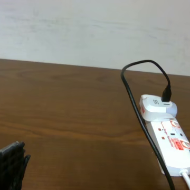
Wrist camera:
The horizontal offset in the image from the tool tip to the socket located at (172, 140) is 12.2 cm to the right.
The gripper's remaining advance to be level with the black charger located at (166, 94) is 25.1 cm.
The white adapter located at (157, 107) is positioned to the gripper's right.
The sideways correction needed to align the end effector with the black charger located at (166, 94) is 12.6 cm to the right.
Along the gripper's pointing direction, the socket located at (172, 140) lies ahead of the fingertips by 17.8 cm.
